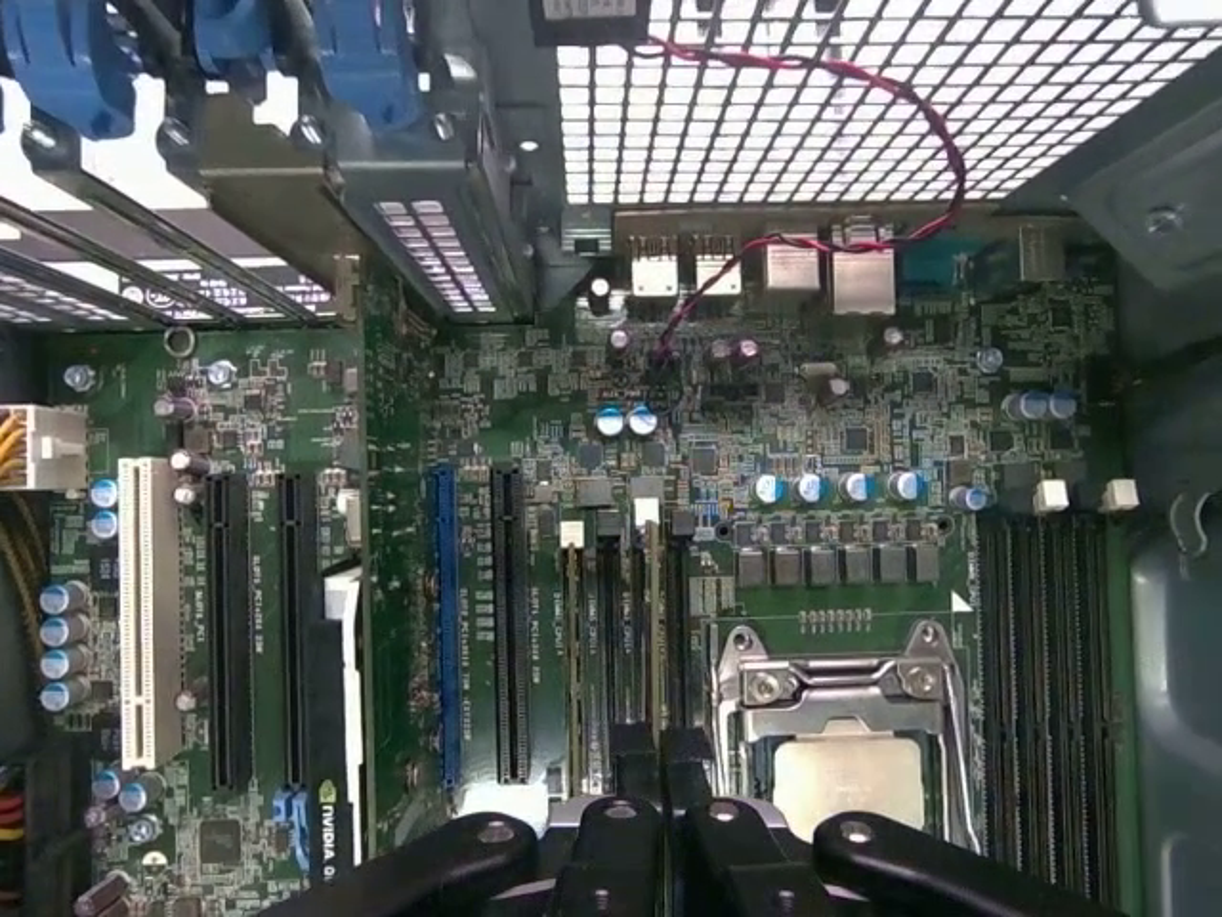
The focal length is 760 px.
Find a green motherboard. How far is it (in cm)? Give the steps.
Location: (860, 411)
Edges: (177, 612), (1116, 571)
Span in the image = √((1116 − 177)² + (612 − 571)²) = 940 px
Real span ≈ 28.0 cm
Distance from the camera = focal length × real span ÷ span in the image = 760 × 28.0 ÷ 940 = 22.6 cm
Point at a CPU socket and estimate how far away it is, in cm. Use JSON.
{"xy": [852, 755], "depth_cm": 21.6}
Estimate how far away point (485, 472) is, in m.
0.223
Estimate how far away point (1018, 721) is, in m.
0.224
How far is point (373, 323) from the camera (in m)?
0.158
